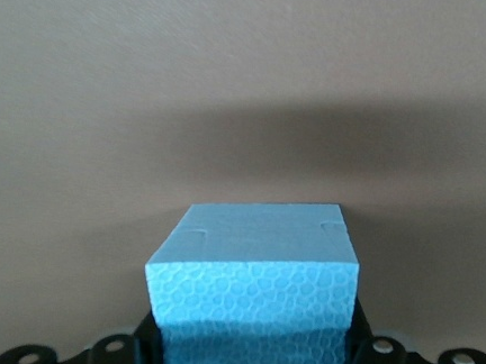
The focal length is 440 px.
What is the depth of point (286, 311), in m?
0.13
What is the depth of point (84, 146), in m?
0.17
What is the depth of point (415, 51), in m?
0.17
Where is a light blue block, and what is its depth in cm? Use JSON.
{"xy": [253, 281], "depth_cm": 12.5}
